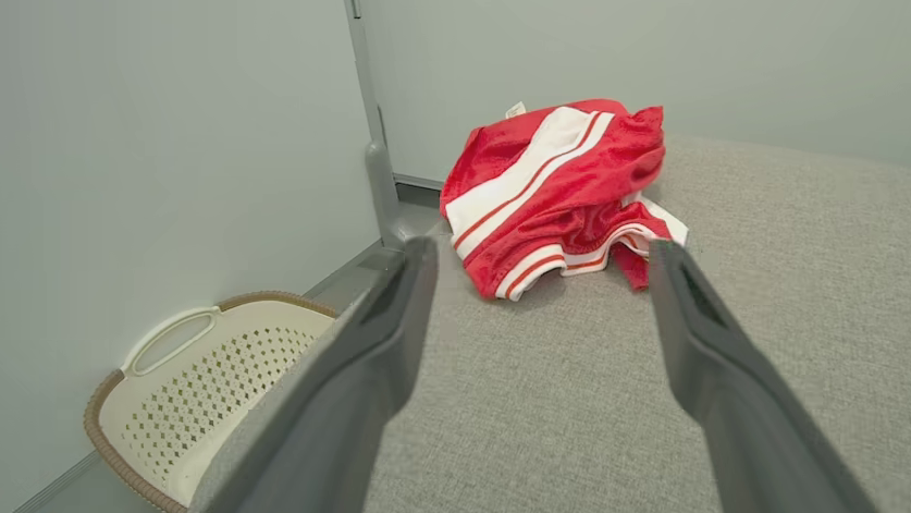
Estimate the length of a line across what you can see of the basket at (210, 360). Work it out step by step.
Actual size ≈ 24.6 cm
Endpoints: (120, 477), (265, 291)
Size in pixels = √((265 − 120)² + (477 − 291)²) = 236 px
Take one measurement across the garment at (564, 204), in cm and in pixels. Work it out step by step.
Actual size ≈ 12.9 cm
Endpoints: (449, 225), (642, 190)
Size in pixels = √((642 − 449)² + (225 − 190)²) = 196 px
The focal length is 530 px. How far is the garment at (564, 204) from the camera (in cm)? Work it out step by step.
Depth = focal length × actual size ÷ size in pixels = 530 × 12.9 ÷ 196 = 34.9 cm
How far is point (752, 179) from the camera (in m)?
0.438
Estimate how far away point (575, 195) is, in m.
0.328
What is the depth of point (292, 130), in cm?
69.3
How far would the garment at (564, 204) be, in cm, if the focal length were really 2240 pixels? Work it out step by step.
Depth = focal length × actual size ÷ size in pixels = 2240 × 12.9 ÷ 196 = 147.4 cm
